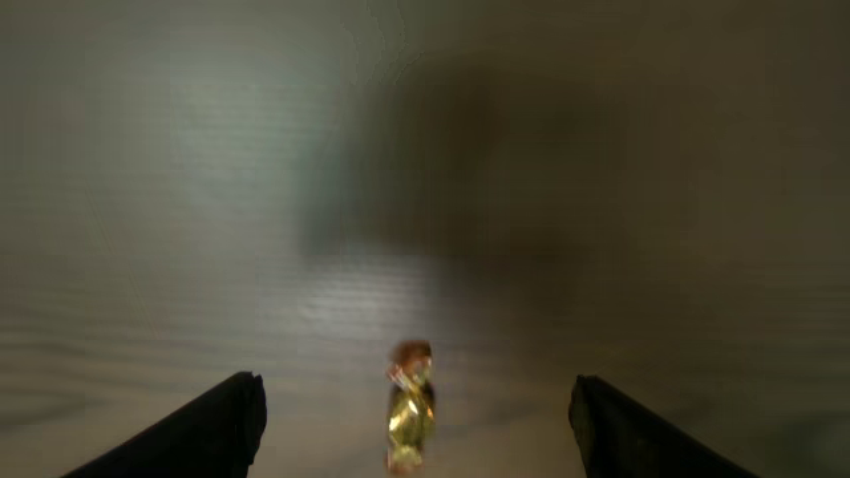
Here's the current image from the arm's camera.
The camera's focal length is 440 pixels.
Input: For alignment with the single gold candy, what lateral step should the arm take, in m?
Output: left: 0.015 metres
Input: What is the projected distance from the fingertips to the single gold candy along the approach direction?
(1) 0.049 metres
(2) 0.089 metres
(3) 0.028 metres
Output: (2)
